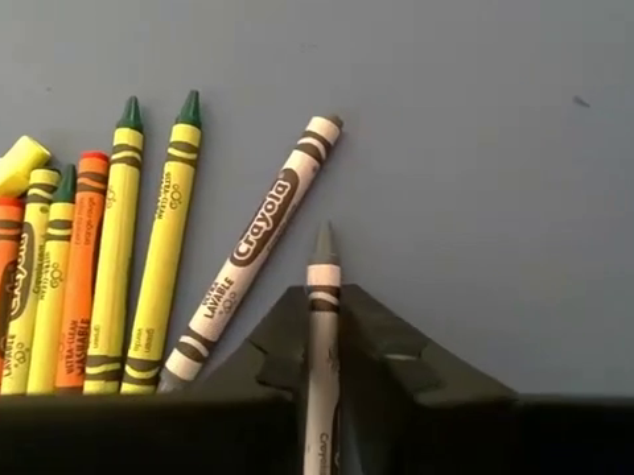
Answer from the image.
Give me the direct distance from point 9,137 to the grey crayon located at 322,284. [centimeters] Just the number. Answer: 12
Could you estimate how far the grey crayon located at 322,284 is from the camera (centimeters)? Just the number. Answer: 11
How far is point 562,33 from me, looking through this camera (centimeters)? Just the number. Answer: 12
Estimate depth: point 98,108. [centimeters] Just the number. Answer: 14
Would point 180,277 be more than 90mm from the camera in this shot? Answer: Yes
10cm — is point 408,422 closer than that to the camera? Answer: Yes
